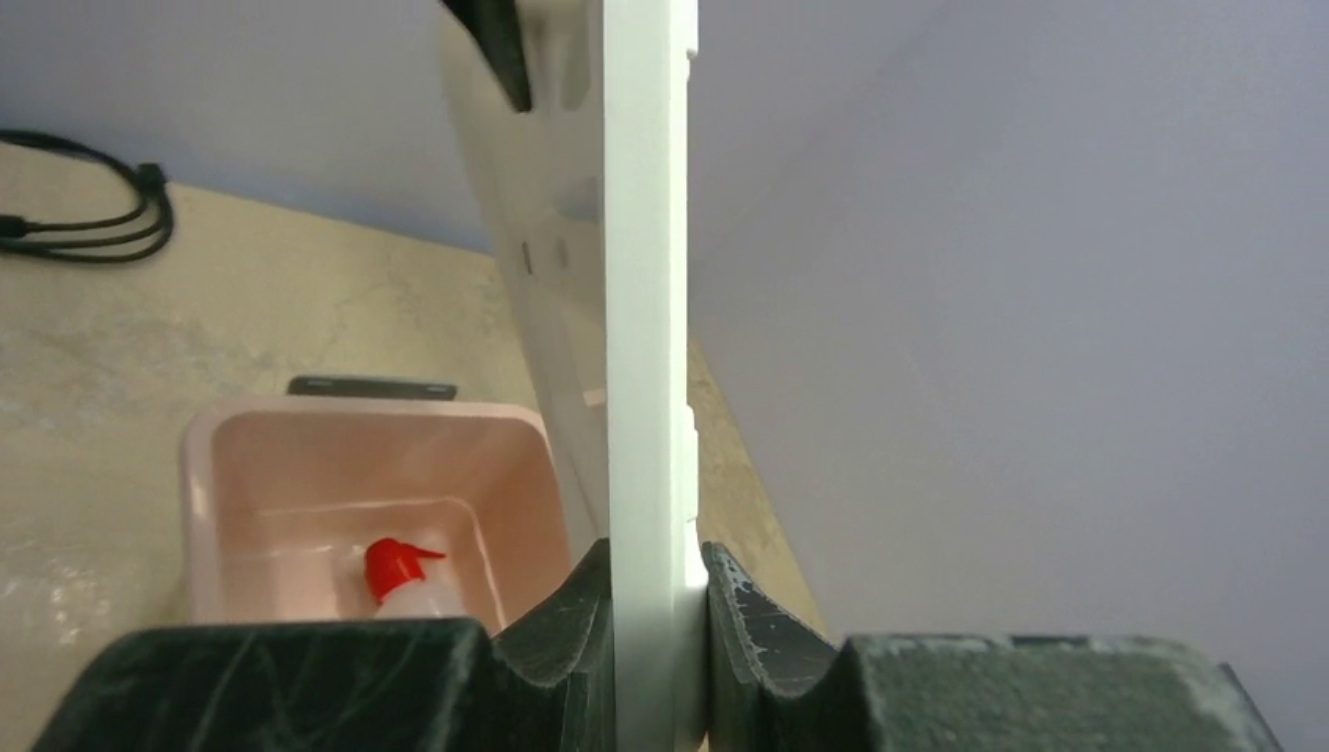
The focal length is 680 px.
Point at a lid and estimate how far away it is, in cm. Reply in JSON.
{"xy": [394, 556], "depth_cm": 45.2}
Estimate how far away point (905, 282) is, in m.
0.716
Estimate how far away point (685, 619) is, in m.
0.099
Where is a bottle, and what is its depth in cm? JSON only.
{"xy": [412, 596], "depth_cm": 44.2}
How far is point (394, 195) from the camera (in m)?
0.675
